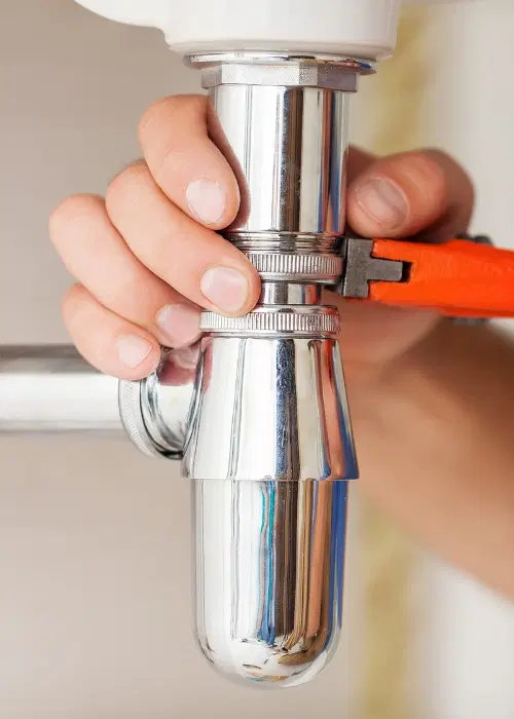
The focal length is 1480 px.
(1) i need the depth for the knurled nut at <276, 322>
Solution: 41.7 centimeters.
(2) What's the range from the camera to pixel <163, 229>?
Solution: 47.0 centimeters.
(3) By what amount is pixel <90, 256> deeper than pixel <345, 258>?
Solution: 8.8 centimeters.
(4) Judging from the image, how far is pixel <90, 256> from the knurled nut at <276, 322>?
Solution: 12.1 centimeters.
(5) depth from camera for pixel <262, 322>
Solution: 41.8 centimeters.
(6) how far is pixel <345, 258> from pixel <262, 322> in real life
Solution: 3.2 centimeters.
